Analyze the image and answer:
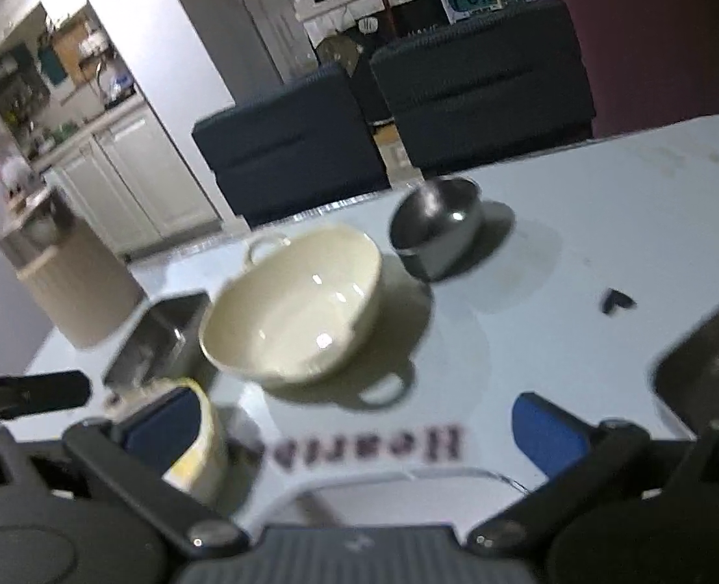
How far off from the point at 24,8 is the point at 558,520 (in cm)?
296.8

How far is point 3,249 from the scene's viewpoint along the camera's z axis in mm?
549

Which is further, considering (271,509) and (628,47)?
(628,47)

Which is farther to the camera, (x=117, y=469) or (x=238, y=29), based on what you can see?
(x=238, y=29)

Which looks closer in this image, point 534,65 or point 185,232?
point 534,65

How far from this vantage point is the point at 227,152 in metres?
1.01

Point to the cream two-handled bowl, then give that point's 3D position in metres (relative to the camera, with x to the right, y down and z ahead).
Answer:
(293, 320), at (-0.066, 0.029, 0.485)

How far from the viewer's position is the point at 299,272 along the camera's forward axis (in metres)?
0.49

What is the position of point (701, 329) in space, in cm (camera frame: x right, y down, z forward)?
(20.6, 2.4, 23.9)

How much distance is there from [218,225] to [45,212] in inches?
85.49

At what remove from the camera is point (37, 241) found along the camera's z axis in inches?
21.13

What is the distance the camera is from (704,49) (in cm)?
129.0

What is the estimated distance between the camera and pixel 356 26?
6.036 ft

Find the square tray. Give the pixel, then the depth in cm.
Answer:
[157,343], 52.7 cm

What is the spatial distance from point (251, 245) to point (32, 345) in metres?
0.88

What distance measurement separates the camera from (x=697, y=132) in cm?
43.3

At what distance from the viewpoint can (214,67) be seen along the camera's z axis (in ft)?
6.43

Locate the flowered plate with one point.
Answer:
(199,447)

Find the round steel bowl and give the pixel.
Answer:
[440,226]

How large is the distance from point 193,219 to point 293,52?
108.7 cm

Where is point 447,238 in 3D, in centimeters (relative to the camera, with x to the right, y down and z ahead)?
(7.6, -4.6, 41.2)
